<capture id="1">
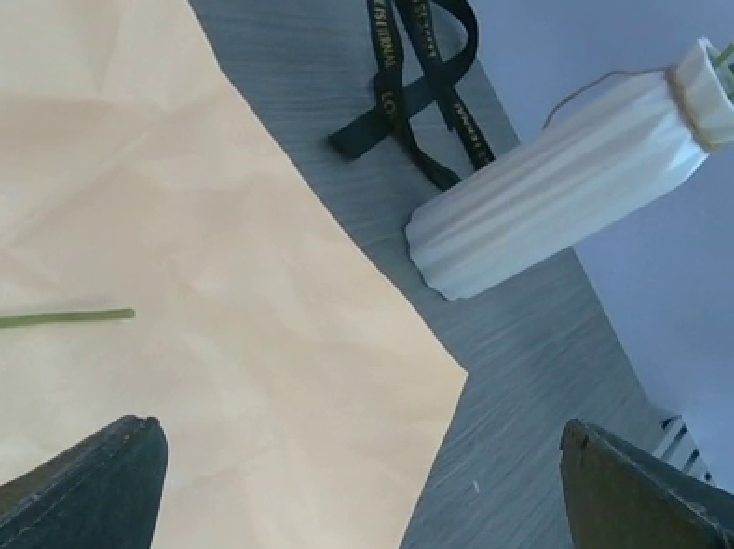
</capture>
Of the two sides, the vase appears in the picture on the right.
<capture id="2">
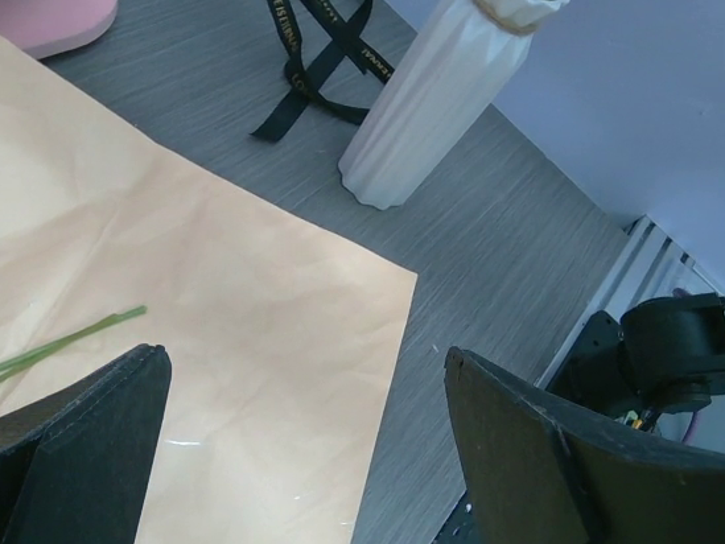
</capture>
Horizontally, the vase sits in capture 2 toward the right.
